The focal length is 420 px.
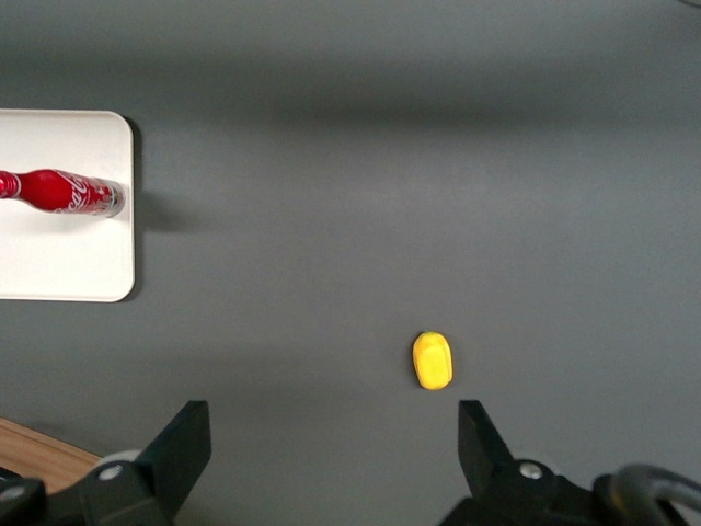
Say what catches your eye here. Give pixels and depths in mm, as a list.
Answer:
- bottle (60, 193): 475 mm
- tray (66, 258): 600 mm

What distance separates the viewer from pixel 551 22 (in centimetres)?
57.1

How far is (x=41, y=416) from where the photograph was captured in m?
0.62

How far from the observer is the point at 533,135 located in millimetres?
582

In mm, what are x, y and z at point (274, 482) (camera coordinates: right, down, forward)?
(-120, 325, 621)

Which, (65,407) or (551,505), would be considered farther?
(65,407)

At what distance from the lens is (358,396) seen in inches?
24.03

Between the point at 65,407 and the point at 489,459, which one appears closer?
the point at 489,459

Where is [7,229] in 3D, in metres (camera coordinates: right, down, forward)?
(-0.499, -0.049, 0.599)

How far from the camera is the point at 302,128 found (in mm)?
584

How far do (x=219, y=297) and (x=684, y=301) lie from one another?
2.172ft

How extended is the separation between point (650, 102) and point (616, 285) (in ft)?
0.84

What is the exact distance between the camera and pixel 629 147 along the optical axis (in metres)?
0.58

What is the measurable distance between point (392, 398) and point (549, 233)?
32.3 centimetres

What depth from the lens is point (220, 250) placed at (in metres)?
0.60

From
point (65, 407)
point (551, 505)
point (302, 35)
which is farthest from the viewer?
point (65, 407)

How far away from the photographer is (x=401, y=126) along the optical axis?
583 millimetres

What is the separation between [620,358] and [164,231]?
2.221ft
